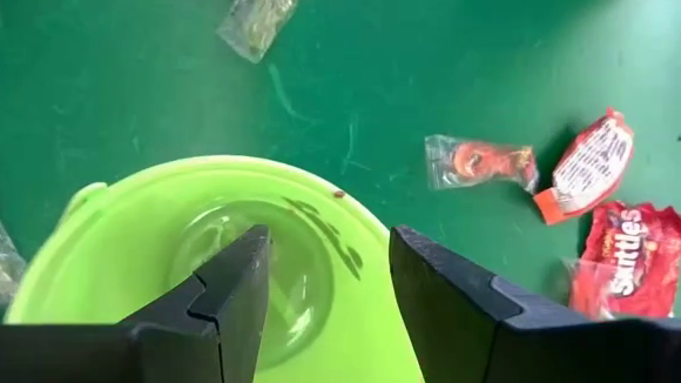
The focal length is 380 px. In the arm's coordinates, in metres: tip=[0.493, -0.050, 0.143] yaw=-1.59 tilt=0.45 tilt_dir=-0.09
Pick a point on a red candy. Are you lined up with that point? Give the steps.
Red candy: at (625, 280)
Spot straight below the gripper: (313, 230)
Gap right in the image ≈ 0.208 m
Gap up in the image ≈ -0.034 m
Image right, in the arm's axes = (cos(yaw), sin(yaw)) = (cos(-1.59), sin(-1.59)) = (-0.019, -1.000)
Image up, in the arm's axes = (-sin(yaw), cos(yaw)) = (1.000, -0.019)
Move = gap right * image right + gap up * image up = 0.208 * (-0.019, -1.000) + (-0.034) * (1.000, -0.019) = (-0.038, -0.207) m
Goal = tip + move = (0.493, -0.050) + (-0.038, -0.207) = (0.455, -0.257) m
Length of the move = sqrt((-0.038)^2 + (-0.207)^2) = 0.210 m
Lined up (within 0.02 m)? 0.210 >= 0.02, so no
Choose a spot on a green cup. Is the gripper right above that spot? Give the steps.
Green cup: at (145, 226)
Spot straight below the gripper: (313, 230)
Gap right in the image ≈ -0.083 m
Gap up in the image ≈ 0.004 m
Image right, in the arm's axes = (cos(yaw), sin(yaw)) = (cos(-1.59), sin(-1.59)) = (-0.019, -1.000)
Image up, in the arm's axes = (-sin(yaw), cos(yaw)) = (1.000, -0.019)
Move = gap right * image right + gap up * image up = -0.083 * (-0.019, -1.000) + 0.004 * (1.000, -0.019) = (0.006, 0.083) m
Goal = tip + move = (0.493, -0.050) + (0.006, 0.083) = (0.499, 0.033) m
Length of the move = sqrt(0.006^2 + 0.083^2) = 0.083 m
Lined up (within 0.02 m)? 0.083 >= 0.02, so no
